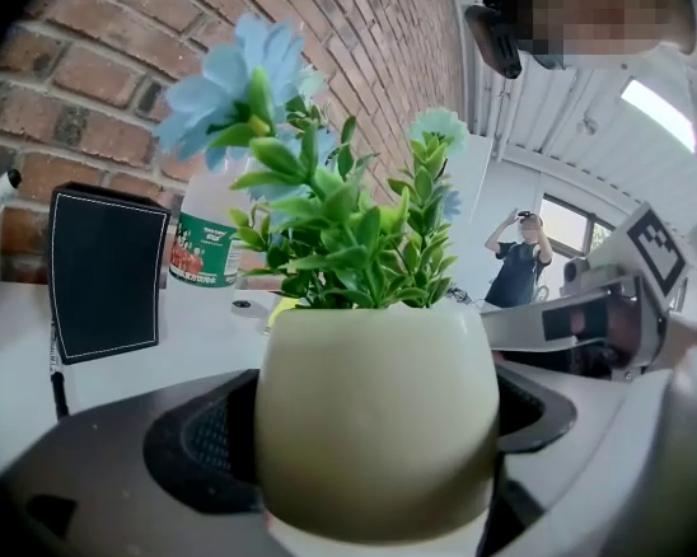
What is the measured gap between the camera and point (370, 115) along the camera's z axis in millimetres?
362

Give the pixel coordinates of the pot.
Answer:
(373,425)

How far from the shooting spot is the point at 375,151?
1.468ft

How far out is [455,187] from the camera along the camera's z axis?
1.013 metres

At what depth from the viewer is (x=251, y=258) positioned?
308mm
